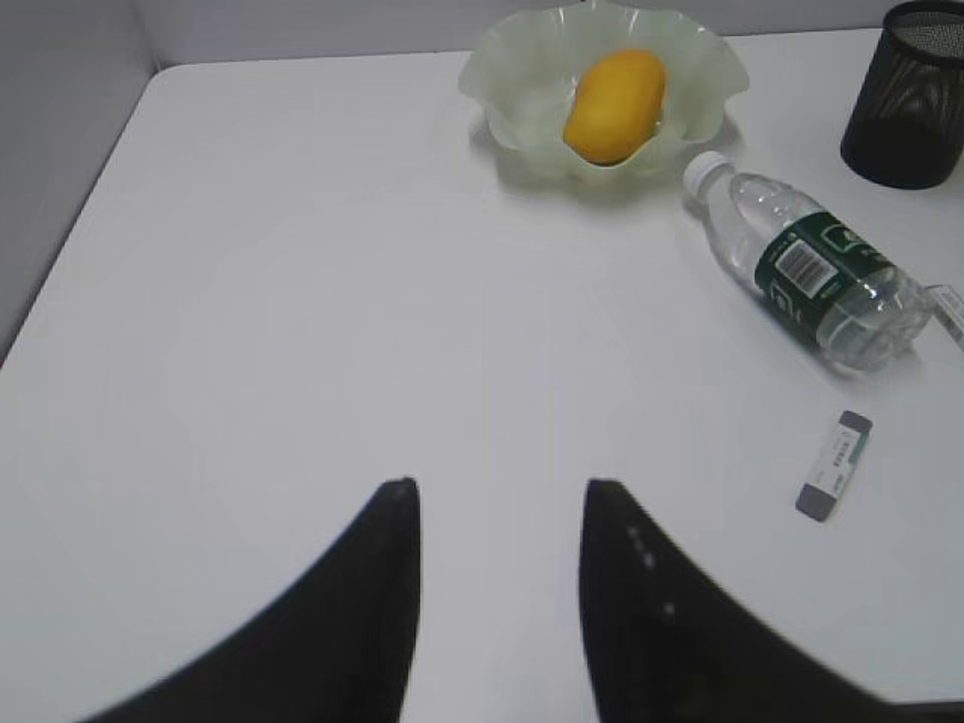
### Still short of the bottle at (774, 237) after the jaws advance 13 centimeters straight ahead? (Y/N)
Y

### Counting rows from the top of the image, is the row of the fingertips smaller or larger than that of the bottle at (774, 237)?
larger

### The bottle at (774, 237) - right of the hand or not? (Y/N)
Y

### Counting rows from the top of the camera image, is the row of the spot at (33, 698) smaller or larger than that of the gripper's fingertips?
larger

